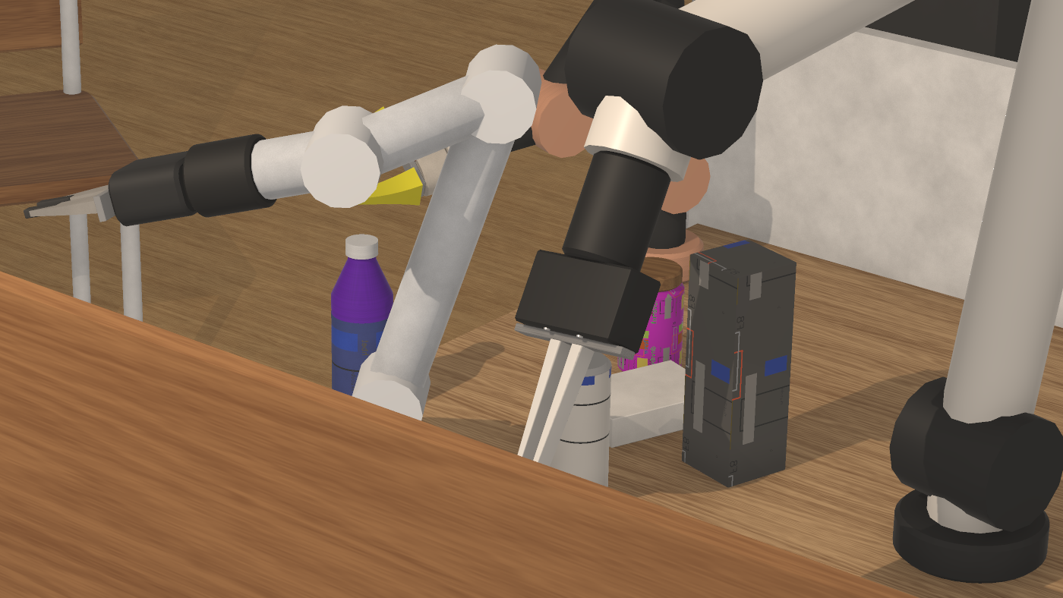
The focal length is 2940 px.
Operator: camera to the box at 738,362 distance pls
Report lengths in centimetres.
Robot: That's 257 cm.
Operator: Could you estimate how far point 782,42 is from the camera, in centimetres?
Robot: It's 217 cm away.
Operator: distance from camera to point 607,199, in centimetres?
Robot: I'd estimate 213 cm.
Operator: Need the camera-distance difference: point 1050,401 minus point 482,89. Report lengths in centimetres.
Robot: Approximately 53 cm.
